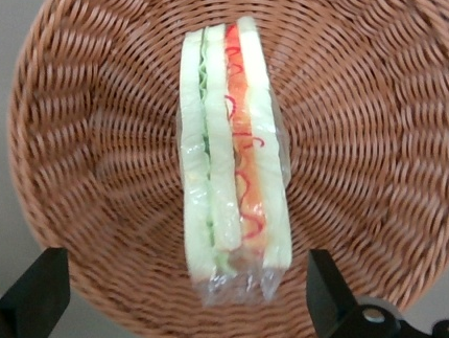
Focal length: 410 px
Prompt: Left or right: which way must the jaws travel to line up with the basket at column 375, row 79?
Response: Right.

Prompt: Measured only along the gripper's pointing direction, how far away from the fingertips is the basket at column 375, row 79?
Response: Around 12.1 centimetres.

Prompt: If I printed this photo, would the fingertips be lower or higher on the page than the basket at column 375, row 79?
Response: Lower.

